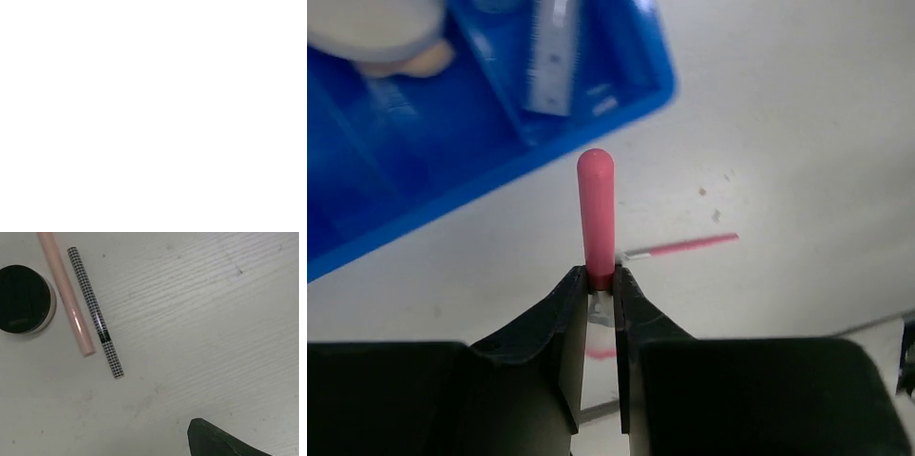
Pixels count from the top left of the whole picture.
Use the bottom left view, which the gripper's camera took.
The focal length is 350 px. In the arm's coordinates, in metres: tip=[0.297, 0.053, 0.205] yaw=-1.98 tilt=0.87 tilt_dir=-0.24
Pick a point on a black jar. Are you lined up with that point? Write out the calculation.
Black jar: pixel (18, 300)
Where the gripper would land if lowered vertically: (135, 398)
Error right in the image ≈ -0.102 m
Error up in the image ≈ 0.091 m
Image right, in the arm's axes = (cos(yaw), sin(yaw)) = (cos(-1.98), sin(-1.98)) = (-0.398, -0.917)
Image up, in the arm's axes = (-sin(yaw), cos(yaw)) = (0.917, -0.398)
Move = error right * image right + error up * image up = -0.102 * (-0.398, -0.917) + 0.091 * (0.917, -0.398) = (0.124, 0.057) m
New position = tip + move = (0.297, 0.053) + (0.124, 0.057) = (0.421, 0.110) m
Length of the move = sqrt(0.124^2 + 0.057^2) = 0.136 m
Lined up (within 0.02 m)? 0.136 >= 0.02, so no
